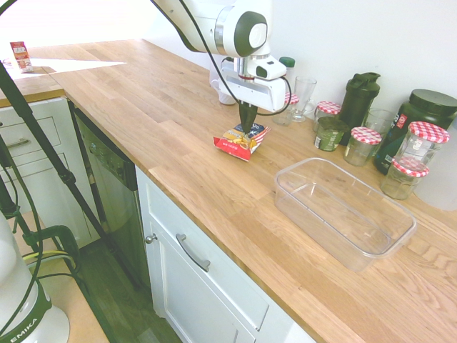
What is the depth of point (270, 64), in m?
0.640
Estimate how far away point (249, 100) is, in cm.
71.4
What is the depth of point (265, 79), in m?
0.642
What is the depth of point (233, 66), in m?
0.718
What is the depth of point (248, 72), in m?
0.652
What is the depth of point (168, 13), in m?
0.516
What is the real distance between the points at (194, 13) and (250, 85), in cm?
21.1
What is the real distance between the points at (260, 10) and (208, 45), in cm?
12.8
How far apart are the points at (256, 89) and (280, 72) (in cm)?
7.3
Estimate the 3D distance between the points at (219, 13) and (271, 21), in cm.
13.3
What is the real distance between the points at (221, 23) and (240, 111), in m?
0.262
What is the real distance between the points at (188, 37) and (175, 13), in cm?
6.9
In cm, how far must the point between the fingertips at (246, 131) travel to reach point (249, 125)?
3.3
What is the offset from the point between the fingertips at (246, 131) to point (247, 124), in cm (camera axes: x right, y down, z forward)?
0.0, -1.6, -2.9
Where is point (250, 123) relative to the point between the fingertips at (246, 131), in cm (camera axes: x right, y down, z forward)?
1.0, -1.8, -2.8
